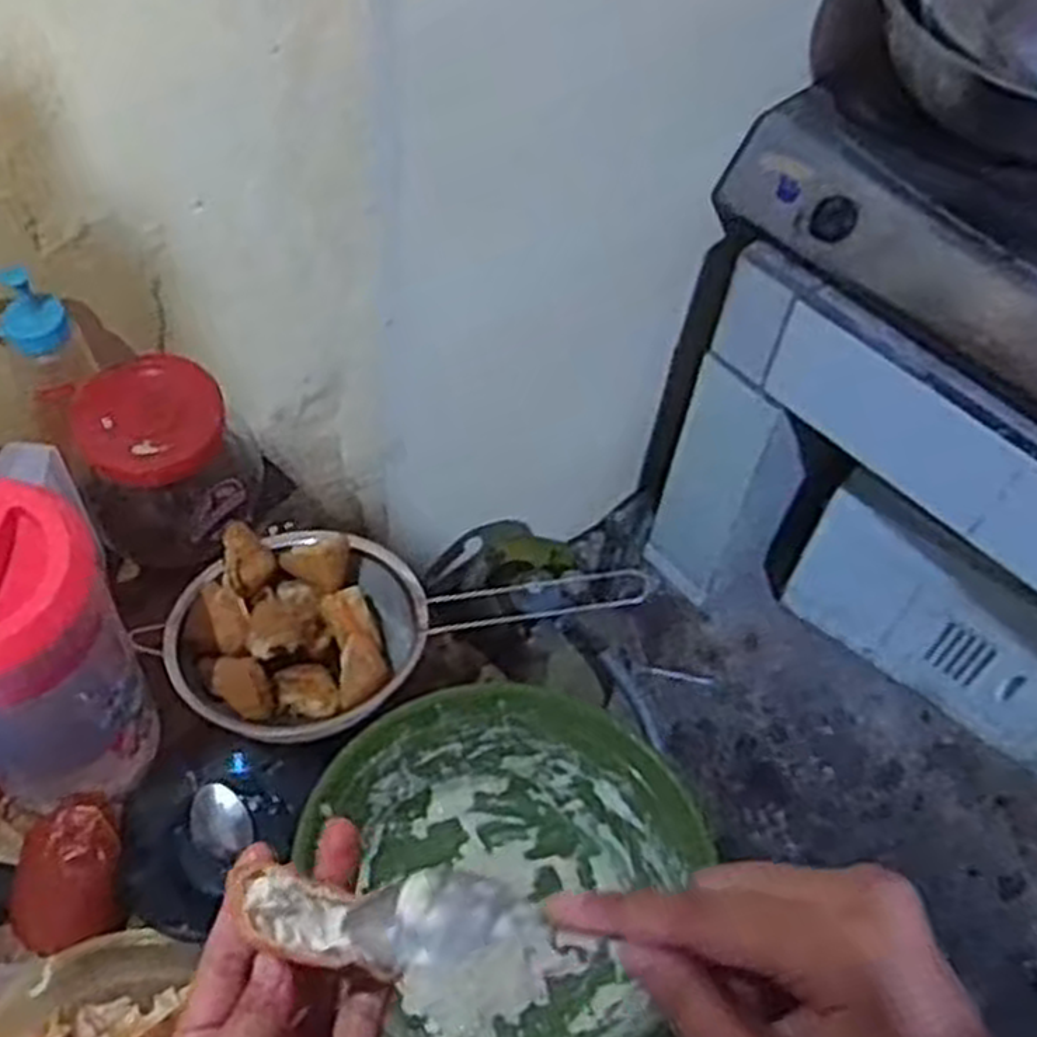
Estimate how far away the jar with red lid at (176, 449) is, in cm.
79.5
